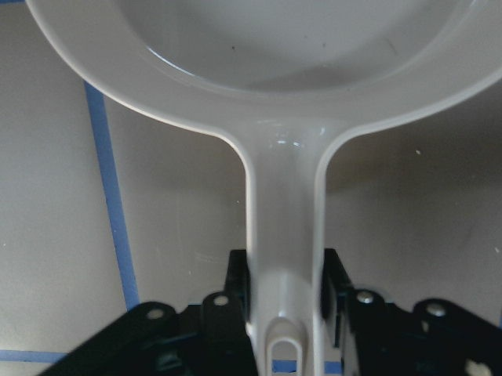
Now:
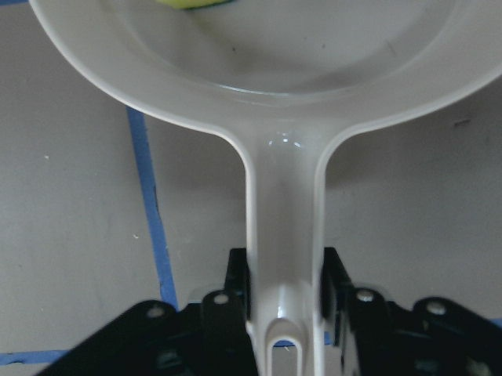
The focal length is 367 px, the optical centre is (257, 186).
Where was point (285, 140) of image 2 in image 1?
moved
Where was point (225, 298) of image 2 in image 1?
on the gripper
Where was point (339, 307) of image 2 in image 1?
on the gripper
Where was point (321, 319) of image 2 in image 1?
moved
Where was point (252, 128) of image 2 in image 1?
moved
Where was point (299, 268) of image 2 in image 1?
moved
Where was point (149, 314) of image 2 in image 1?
on the gripper
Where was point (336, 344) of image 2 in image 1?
on the gripper
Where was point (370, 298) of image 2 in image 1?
on the gripper
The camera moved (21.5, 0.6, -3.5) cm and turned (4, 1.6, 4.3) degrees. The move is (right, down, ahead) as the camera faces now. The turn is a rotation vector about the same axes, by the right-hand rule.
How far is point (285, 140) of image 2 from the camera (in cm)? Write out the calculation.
In image 1: it moved, so can't triangulate
Depth: about 14.7 cm
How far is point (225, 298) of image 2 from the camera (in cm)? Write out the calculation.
In image 1: it moves with the camera, so can't triangulate
Depth: about 11.2 cm
